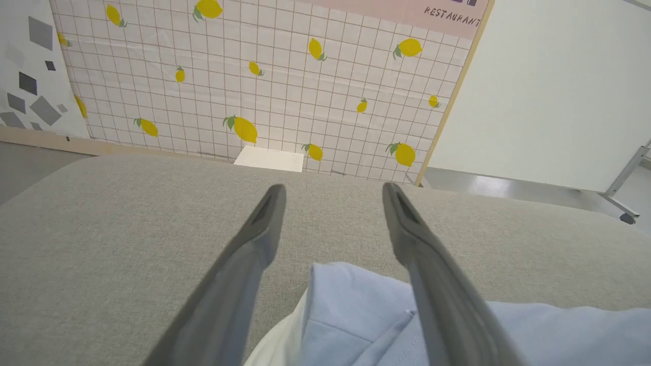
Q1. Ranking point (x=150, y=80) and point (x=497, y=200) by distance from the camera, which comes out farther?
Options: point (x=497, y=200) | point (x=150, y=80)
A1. point (x=150, y=80)

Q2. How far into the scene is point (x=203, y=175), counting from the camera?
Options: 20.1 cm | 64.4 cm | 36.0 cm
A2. 36.0 cm

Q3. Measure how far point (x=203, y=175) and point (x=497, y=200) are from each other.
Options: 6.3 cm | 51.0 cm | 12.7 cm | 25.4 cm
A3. 51.0 cm

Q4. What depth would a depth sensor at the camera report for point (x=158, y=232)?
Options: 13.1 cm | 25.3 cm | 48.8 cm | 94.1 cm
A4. 25.3 cm

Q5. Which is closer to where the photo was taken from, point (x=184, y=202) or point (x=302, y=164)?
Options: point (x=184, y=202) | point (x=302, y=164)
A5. point (x=184, y=202)

